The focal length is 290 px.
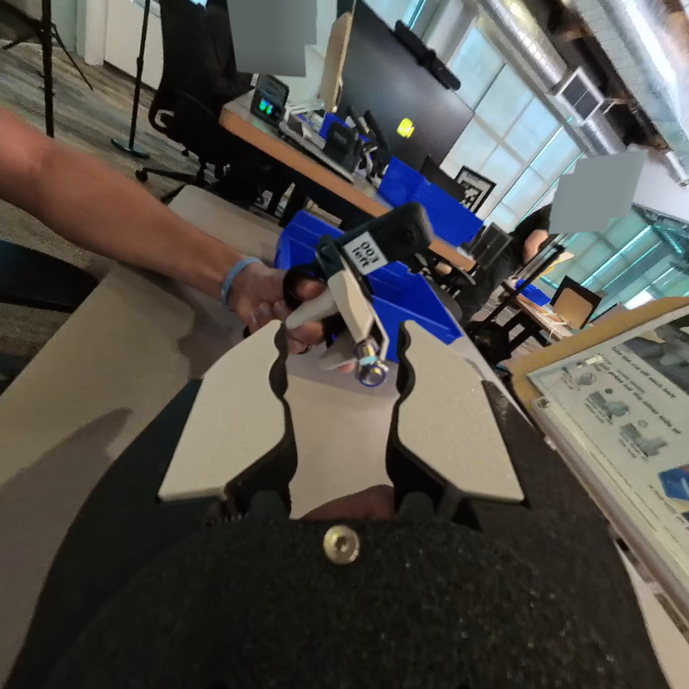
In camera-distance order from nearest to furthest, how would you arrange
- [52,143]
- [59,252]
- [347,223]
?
[52,143] < [347,223] < [59,252]

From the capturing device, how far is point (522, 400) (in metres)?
0.37

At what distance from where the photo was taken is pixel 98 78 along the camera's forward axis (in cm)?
306.4

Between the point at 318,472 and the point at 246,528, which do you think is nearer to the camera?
the point at 246,528

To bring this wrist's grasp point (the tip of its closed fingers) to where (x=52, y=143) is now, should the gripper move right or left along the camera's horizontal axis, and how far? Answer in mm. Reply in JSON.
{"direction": "left", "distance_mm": 301}

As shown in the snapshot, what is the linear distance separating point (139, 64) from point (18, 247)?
2625 mm

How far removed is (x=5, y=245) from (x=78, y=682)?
459mm

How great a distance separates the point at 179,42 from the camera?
1457mm

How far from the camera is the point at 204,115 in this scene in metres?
1.58

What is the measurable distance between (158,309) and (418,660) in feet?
1.18

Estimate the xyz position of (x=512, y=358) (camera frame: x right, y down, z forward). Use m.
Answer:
(1.955, 0.165, 3.369)

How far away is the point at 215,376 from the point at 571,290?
3026 mm

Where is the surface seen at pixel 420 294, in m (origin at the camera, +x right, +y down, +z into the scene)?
(0.154, -0.102, 0.587)

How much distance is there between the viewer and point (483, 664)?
38 mm

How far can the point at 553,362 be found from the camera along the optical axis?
0.38 m

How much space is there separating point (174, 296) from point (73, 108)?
10.543 ft

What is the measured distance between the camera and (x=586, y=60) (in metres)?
3.84

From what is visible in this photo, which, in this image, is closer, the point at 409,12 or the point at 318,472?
the point at 318,472

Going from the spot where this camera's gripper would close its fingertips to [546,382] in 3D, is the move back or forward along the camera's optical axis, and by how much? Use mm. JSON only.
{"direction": "forward", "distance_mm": 221}

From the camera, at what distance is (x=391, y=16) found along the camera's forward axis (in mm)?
3608

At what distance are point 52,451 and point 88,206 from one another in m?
0.25

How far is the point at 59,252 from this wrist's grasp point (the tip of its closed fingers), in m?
1.61

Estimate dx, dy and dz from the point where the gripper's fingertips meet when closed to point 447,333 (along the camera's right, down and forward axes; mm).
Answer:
(162, -8, 310)

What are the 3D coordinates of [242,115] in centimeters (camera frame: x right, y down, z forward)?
(-20.5, -45.7, 57.8)

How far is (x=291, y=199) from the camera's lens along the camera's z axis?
87.2 cm

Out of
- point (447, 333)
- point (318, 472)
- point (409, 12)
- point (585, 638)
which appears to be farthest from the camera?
point (409, 12)

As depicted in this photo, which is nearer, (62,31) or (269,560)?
(269,560)
